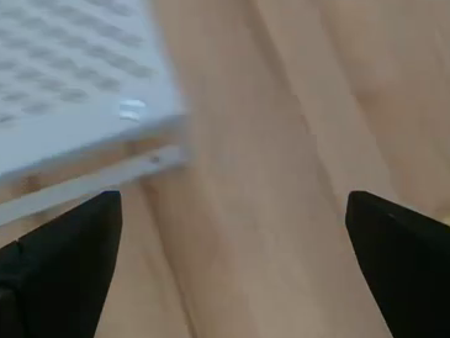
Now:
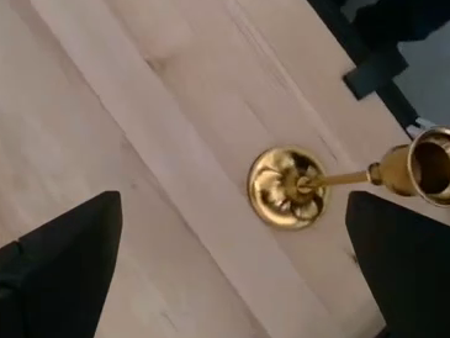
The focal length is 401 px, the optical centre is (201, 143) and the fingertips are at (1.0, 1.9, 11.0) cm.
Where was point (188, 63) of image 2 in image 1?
[391, 104]
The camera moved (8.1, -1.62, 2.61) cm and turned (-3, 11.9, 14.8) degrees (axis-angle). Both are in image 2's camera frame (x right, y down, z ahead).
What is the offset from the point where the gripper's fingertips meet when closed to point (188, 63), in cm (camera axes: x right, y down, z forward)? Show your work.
In image 1: (391, 104)
Lens distortion: small
Corrected for the turn = (391, 104) rotated by (3, -11.9, -14.8) degrees = (281, 52)
Disparity in x = 281 − 188 = 93 px
Pixels from centre = 281 − 201 = 80 px
Depth = (focal length × move right − pixels from centre × move ahead) / disparity = (401 × 8.1 − 80 × 2.61) / 93 = (3248.1 − 208.8) / 93 = 3039.3 / 93 = 32.7 cm
Right of the camera = (x − centre x) × depth / focal length = (188 − 201) × 32.7 / 401 = -1.1 cm
Down from the camera = (y − centre y) × depth / focal length = (63 − 143) × 32.7 / 401 = -6.5 cm
From the fingertips = (right, down, depth) − fingertips = (-1.1, -6.5, 32.7) − (1.0, 1.9, 11.0) = (-2.1, -8.4, 21.7) cm
Would the fingertips close on that exact spot? no
